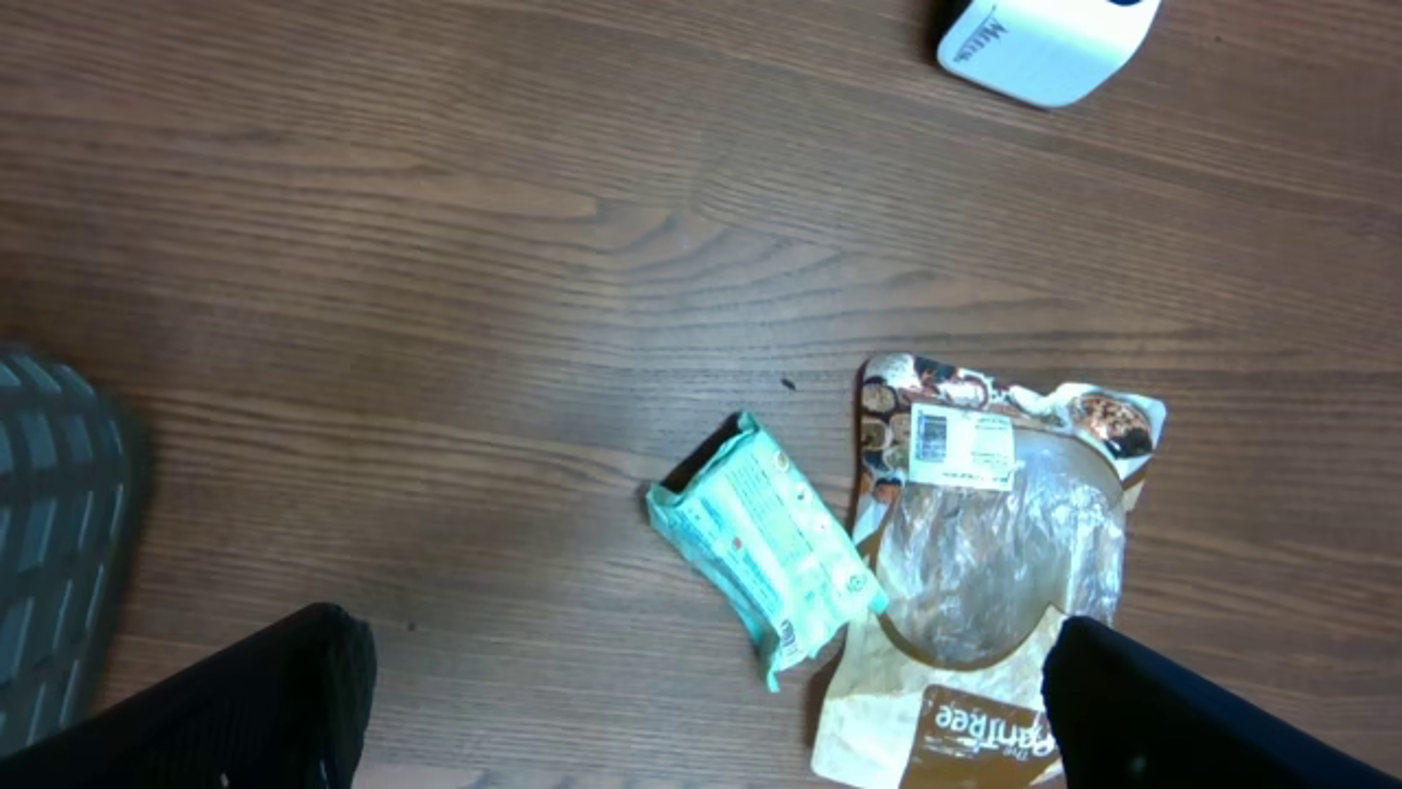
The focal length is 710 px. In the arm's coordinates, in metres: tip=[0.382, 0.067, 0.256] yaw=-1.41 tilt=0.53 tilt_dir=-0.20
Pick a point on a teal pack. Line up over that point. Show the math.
Teal pack: at (752, 527)
Spot straight below the gripper: (594, 483)
Offset right in the picture ≈ 0.073 m
Offset up in the picture ≈ -0.019 m
Picture right, in the arm's axes = (cos(yaw), sin(yaw)) = (cos(-1.41), sin(-1.41)) = (0.160, -0.987)
Picture up, in the arm's axes = (-sin(yaw), cos(yaw)) = (0.987, 0.160)
Move = offset right × picture right + offset up × picture up = 0.073 × (0.160, -0.987) + (-0.019) × (0.987, 0.160) = (-0.007, -0.075) m
New position = tip + move = (0.382, 0.067) + (-0.007, -0.075) = (0.375, -0.008) m
Length of the move = √((-0.007)² + (-0.075)²) = 0.075 m
Lined up before moving (within 0.02 m)? 0.075 ≥ 0.02, so no
